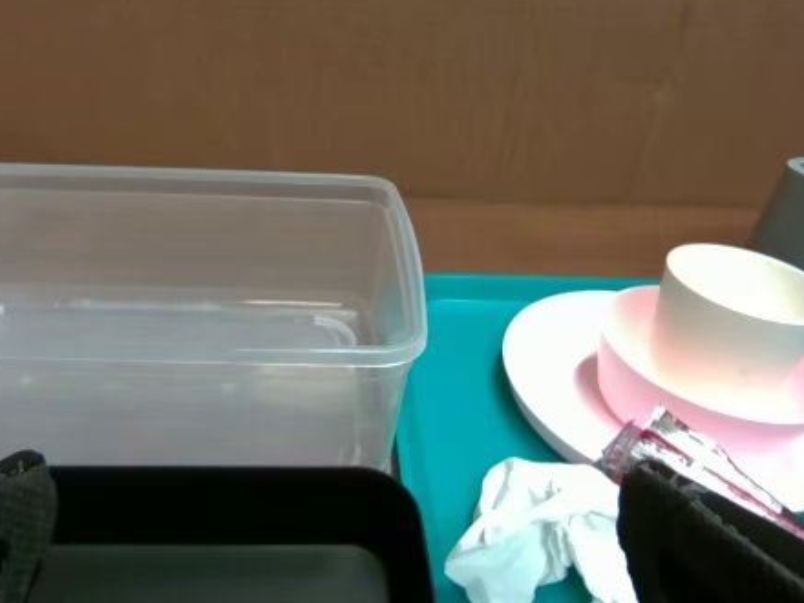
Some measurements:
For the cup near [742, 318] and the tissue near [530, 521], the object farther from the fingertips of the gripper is the cup.
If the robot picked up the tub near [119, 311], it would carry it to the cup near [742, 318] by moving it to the right in the frame.
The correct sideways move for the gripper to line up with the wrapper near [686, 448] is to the right.
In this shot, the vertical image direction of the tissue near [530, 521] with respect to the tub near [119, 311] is down.
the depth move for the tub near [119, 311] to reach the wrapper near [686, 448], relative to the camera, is closer
